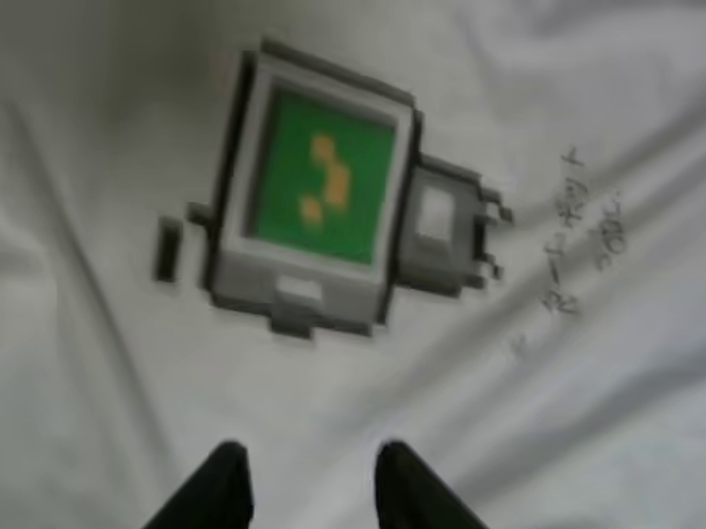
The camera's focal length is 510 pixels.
Left or right: where is the white cloth at (610, 423) relative to the jaws? Reply in plain English. Looks like right.
Question for the scene: gripper goes 4 inches ahead in its facing direction — is the white cloth at (610, 423) still beyond it? True or false? True
